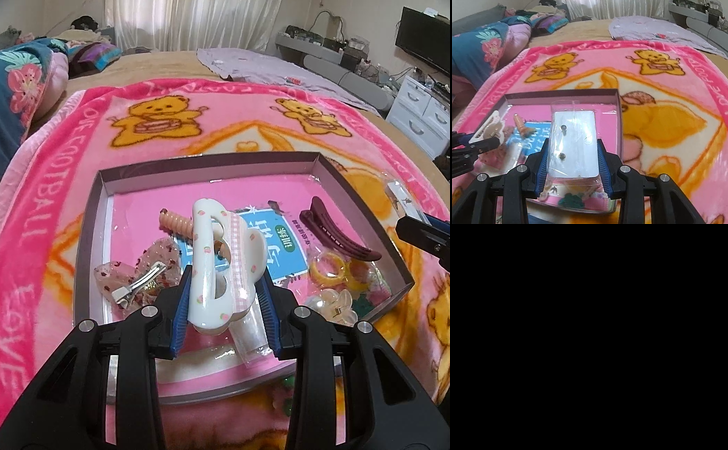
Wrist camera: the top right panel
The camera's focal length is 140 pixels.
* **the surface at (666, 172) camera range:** 173 millimetres
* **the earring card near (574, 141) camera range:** 109 millimetres
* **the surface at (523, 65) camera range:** 537 millimetres
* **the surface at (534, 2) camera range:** 1802 millimetres
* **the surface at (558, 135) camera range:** 112 millimetres
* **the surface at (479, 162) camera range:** 208 millimetres
